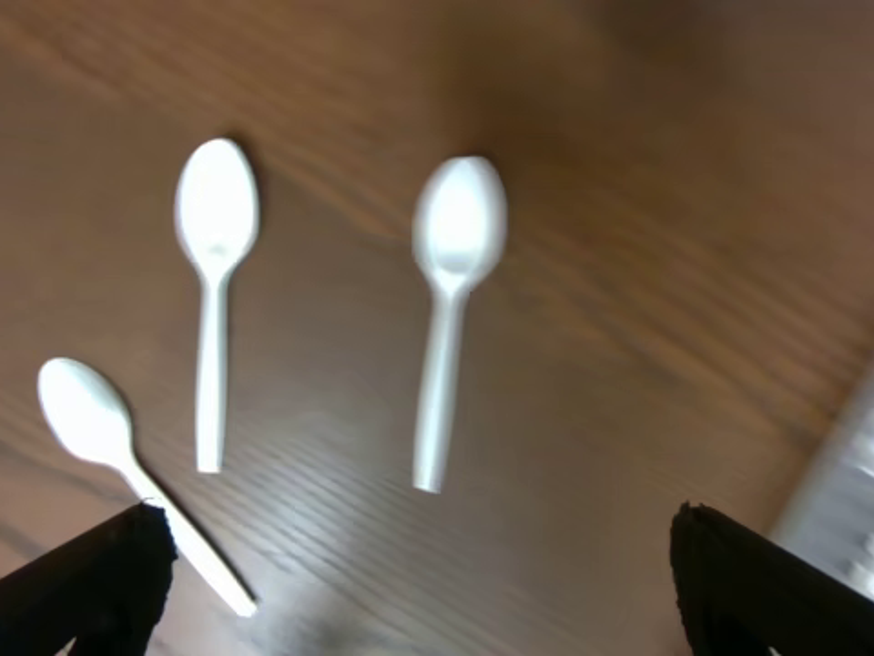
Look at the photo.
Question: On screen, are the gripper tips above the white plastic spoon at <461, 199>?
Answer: no

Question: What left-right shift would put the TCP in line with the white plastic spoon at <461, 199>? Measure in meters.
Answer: right 0.023 m

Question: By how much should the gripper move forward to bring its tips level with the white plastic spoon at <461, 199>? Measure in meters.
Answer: 0.227 m

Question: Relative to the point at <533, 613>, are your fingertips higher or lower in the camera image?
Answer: higher

